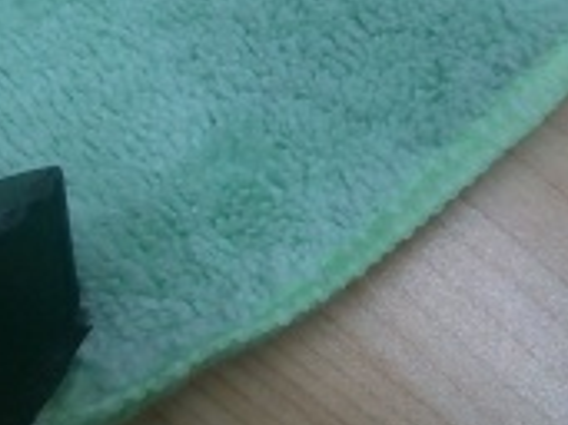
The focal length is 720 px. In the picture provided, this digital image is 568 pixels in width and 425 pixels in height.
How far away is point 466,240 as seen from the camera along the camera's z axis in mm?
102

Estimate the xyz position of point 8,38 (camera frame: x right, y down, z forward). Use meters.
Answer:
(-0.040, -0.026, 0.108)

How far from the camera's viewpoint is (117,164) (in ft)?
0.311

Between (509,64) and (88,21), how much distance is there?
0.205 ft

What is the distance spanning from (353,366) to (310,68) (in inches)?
1.60

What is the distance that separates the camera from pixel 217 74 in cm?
9.8

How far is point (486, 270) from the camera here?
10.1cm

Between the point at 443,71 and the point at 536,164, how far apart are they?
0.022m

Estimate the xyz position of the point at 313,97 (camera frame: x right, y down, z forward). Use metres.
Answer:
(0.004, -0.015, 0.096)

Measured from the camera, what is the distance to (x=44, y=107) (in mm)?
98

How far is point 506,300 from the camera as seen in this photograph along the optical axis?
3.91 inches

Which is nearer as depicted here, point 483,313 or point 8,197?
point 8,197

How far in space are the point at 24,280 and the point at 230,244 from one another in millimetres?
25

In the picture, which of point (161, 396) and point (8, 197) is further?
point (161, 396)

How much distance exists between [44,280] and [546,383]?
0.064 metres

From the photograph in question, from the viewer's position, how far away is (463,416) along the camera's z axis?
9.5 cm

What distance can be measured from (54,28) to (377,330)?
62 mm

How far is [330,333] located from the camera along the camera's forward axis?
0.327 feet

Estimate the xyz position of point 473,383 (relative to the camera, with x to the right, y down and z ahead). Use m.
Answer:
(0.025, 0.023, 0.096)

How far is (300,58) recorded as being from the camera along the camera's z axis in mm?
97
